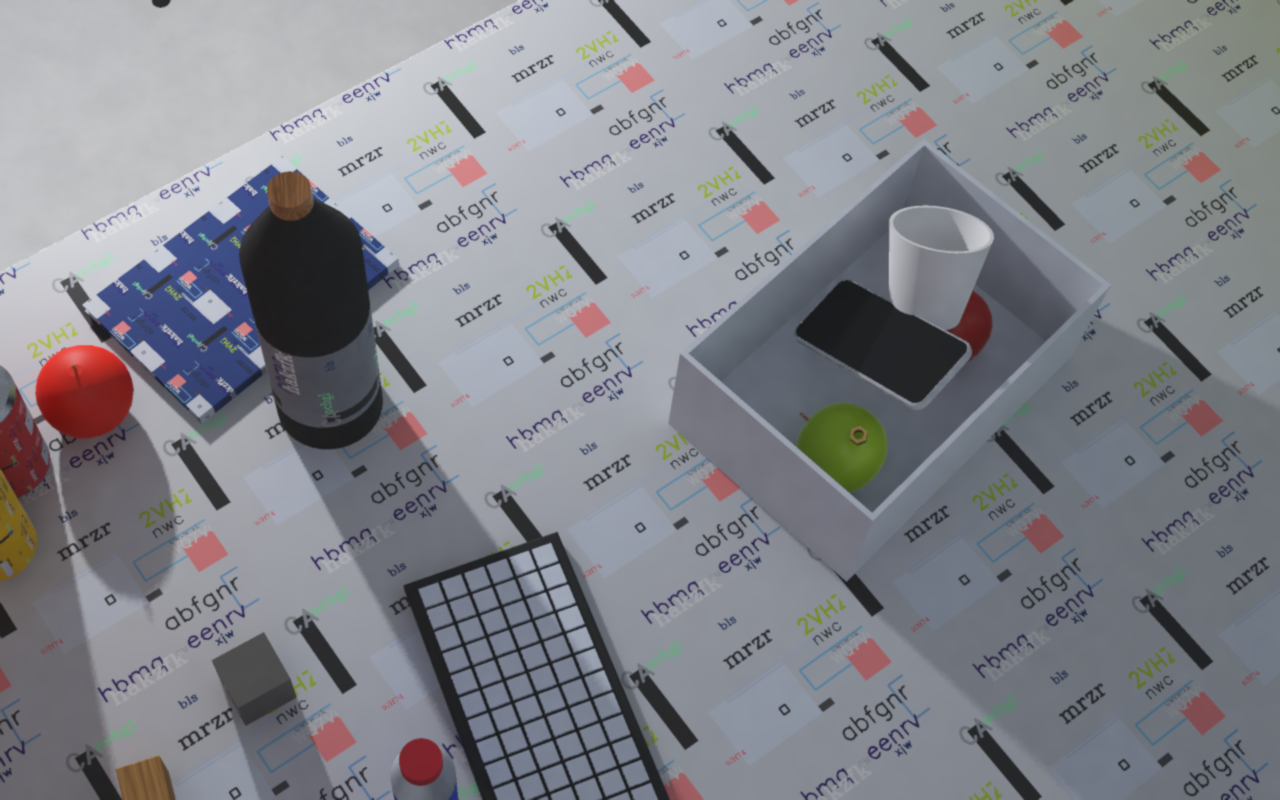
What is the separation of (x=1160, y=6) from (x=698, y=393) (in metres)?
0.686

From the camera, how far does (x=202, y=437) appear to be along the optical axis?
147.0cm

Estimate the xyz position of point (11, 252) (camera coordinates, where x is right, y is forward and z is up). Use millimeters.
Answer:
(-874, 2486, 205)

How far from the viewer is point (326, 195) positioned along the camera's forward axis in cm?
157.6

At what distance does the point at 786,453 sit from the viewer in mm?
1374

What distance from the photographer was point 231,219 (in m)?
1.558

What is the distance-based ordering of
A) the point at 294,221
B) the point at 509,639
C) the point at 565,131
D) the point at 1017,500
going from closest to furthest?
1. the point at 294,221
2. the point at 509,639
3. the point at 1017,500
4. the point at 565,131

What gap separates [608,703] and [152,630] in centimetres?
35.9

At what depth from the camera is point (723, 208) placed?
160.9 cm

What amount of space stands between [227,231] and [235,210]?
0.023 m

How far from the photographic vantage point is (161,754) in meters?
1.345

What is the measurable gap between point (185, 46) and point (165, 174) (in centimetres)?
23.2

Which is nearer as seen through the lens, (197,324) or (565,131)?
(197,324)

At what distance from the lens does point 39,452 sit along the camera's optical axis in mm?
1417

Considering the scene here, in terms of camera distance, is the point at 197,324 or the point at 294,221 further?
the point at 197,324

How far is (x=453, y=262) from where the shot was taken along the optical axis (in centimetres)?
156.4

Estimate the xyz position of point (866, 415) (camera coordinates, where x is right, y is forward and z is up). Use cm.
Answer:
(18.2, 143.8, -1.2)
